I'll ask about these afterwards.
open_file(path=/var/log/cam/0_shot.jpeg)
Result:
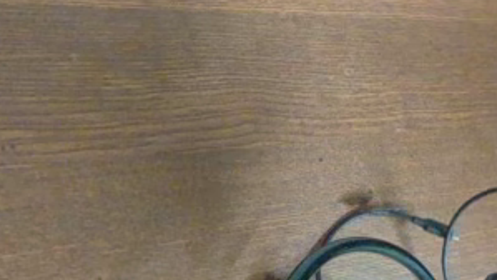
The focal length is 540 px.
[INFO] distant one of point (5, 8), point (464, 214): point (464, 214)
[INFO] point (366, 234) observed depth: 42.7 centimeters
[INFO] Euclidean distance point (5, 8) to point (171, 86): 11.4 centimeters
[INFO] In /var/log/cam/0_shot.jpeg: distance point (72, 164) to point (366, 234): 22.9 centimeters
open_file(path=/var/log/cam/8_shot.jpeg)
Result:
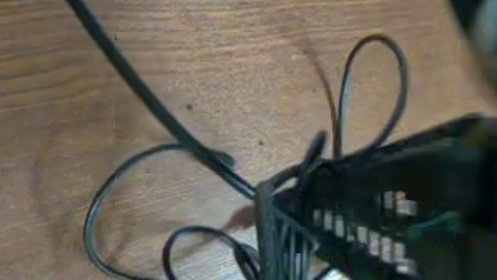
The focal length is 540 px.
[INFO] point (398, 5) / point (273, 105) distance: 14.9 centimeters
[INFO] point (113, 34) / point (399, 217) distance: 18.5 centimeters
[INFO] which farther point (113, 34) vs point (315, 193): point (113, 34)
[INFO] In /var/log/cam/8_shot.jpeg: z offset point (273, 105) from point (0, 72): 8.4 centimeters
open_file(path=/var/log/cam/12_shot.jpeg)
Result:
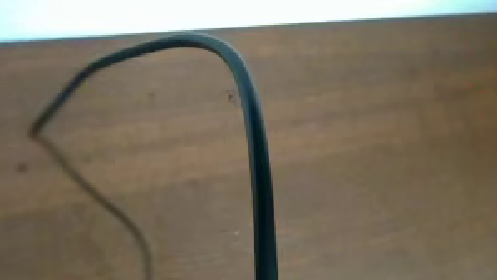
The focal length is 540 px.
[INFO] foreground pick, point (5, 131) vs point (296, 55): point (5, 131)
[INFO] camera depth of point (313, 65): 56.2 centimeters
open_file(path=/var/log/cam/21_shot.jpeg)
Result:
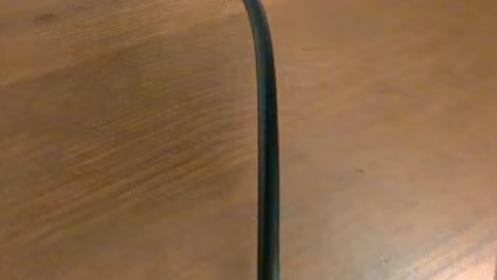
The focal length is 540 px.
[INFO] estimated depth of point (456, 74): 49.2 centimeters
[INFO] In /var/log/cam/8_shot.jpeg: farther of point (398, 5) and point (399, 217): point (398, 5)
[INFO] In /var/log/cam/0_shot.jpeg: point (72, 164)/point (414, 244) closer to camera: point (72, 164)
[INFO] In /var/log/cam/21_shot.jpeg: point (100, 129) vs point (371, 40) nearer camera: point (100, 129)
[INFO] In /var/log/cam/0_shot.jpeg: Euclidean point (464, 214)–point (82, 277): 33.1 centimeters
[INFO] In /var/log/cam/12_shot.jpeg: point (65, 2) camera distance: 45.1 centimeters
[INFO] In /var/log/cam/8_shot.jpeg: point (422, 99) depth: 42.7 centimeters
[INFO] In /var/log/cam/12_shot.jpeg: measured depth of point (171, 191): 45.5 centimeters
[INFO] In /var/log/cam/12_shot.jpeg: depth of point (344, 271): 47.1 centimeters
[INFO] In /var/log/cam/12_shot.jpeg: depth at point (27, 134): 43.9 centimeters
